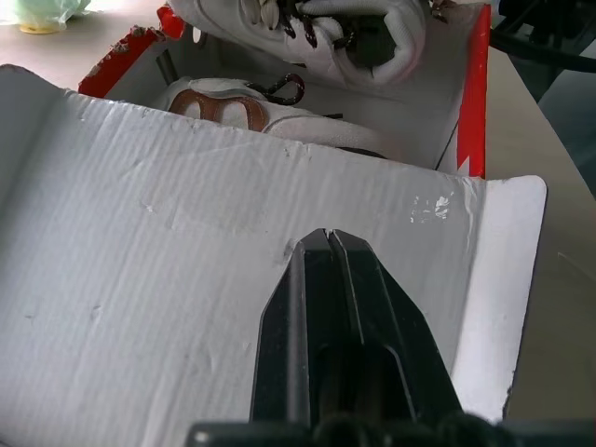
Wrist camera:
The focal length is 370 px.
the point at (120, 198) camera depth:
142mm
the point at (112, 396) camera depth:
119mm
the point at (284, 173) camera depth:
137mm
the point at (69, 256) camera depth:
137mm
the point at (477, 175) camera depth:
136mm
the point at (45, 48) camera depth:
391mm
